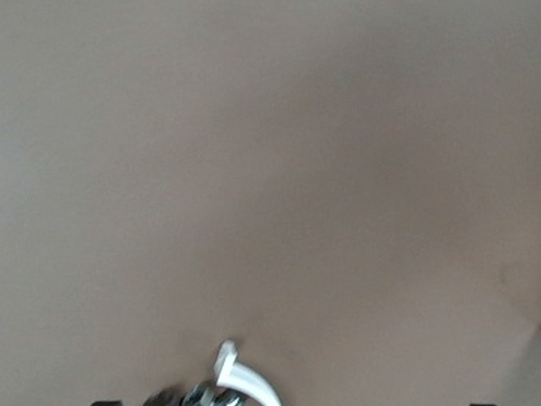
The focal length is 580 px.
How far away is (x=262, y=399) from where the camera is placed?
48.3cm

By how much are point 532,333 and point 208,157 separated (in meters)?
0.374

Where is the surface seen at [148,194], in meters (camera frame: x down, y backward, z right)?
(-0.006, -0.451, -0.091)

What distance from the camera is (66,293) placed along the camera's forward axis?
0.453 metres

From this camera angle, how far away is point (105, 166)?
0.439m

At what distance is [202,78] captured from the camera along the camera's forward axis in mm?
440

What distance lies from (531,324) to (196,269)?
0.343 meters

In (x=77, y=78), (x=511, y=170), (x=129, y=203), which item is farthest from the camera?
(x=511, y=170)

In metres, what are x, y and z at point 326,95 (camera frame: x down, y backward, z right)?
(-0.085, -0.464, 0.046)

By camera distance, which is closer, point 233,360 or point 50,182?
point 50,182

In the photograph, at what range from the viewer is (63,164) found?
1.419ft

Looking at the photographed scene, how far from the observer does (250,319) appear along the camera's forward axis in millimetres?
492

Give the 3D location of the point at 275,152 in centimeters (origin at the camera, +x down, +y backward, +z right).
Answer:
(-4.0, -46.5, 0.5)

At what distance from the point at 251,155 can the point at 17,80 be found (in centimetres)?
17.0

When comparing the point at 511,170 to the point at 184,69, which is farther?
the point at 511,170

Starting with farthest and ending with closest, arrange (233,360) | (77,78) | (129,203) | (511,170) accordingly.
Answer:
(511,170), (233,360), (129,203), (77,78)

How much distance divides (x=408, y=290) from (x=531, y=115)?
0.197 metres

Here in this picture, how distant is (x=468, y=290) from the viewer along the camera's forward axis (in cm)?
53.7

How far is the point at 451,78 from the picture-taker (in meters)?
0.486

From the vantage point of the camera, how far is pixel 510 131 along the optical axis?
510mm

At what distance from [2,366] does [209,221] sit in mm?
187

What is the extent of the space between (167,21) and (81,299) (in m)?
0.216
